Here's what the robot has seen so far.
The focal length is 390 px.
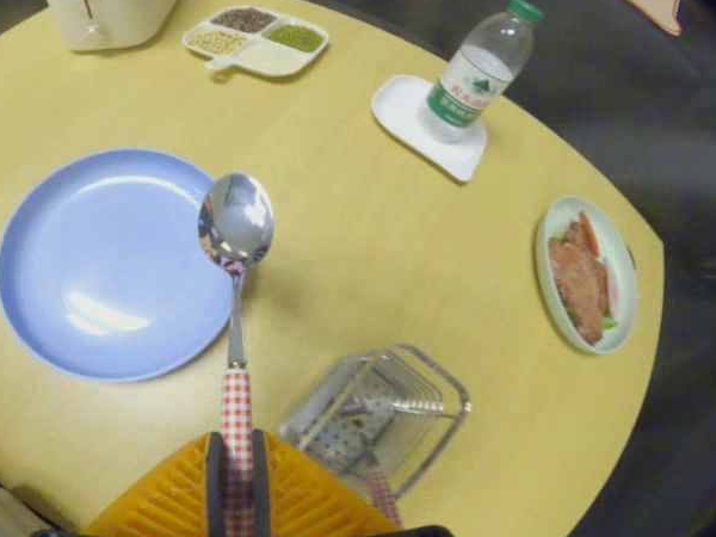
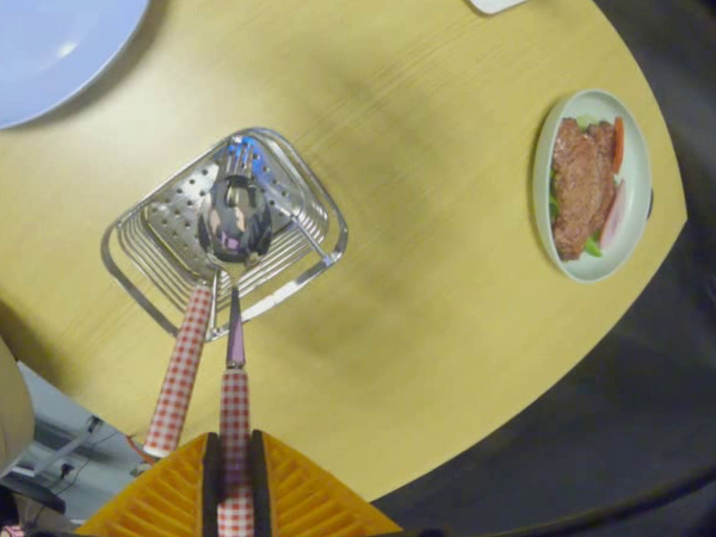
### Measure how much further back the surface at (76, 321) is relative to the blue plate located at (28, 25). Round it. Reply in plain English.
Seen from the camera, the surface at (76, 321) lies further off than the blue plate located at (28, 25) by about 0.10m.

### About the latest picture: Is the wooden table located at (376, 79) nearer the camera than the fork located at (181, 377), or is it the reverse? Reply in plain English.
Of the two, the wooden table located at (376, 79) and the fork located at (181, 377), the one nearest the camera is the fork.

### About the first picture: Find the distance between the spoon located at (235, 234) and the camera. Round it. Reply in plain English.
The image puts the spoon located at (235, 234) at a depth of 0.18m.

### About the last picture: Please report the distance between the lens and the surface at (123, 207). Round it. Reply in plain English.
The z-distance from the camera to the surface at (123, 207) is 0.23m.

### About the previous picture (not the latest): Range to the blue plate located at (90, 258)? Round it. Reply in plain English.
The depth of the blue plate located at (90, 258) is 0.26m.

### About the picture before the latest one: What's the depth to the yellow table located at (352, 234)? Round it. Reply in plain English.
The camera is separated from the yellow table located at (352, 234) by 0.35m.

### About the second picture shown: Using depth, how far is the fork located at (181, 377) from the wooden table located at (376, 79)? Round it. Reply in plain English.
The estimated distance from the wooden table located at (376, 79) to the fork located at (181, 377) is 0.24m.

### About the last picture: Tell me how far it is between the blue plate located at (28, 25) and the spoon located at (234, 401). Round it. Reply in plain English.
Taking depth into account, the blue plate located at (28, 25) and the spoon located at (234, 401) are 0.31m apart.

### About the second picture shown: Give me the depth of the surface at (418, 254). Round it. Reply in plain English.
The distance from the camera to the surface at (418, 254) comes out to 0.31m.

